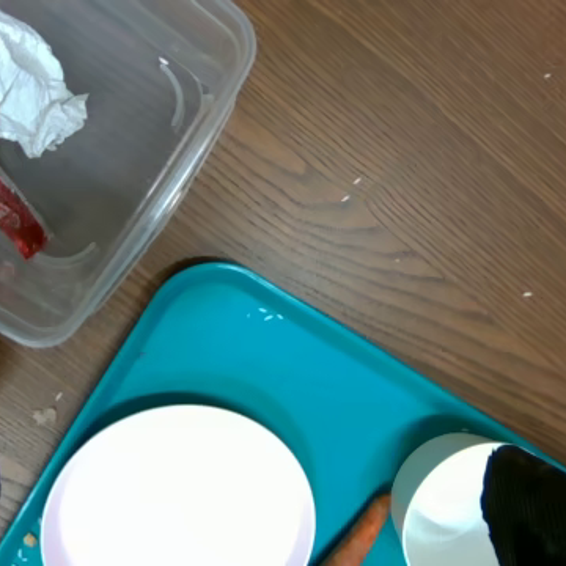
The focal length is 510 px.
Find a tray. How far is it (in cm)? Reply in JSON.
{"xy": [231, 348], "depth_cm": 35.8}
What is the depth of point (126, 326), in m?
0.348
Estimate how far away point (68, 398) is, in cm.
34.9
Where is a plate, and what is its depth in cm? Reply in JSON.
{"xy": [183, 488], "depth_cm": 36.1}
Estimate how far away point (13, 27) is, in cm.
27.9
